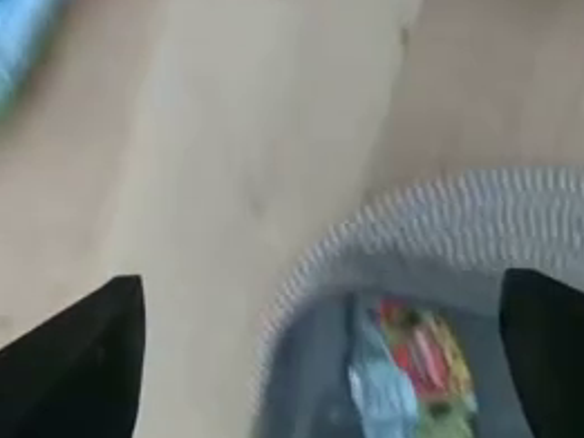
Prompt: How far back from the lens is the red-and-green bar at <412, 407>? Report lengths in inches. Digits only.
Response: 11

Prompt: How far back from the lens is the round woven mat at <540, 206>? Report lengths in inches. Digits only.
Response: 11

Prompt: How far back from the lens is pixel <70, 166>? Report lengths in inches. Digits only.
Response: 11

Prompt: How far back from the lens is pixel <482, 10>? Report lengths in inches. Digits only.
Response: 10

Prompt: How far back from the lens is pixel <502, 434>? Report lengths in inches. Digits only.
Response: 11

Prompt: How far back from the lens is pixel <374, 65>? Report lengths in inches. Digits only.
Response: 11

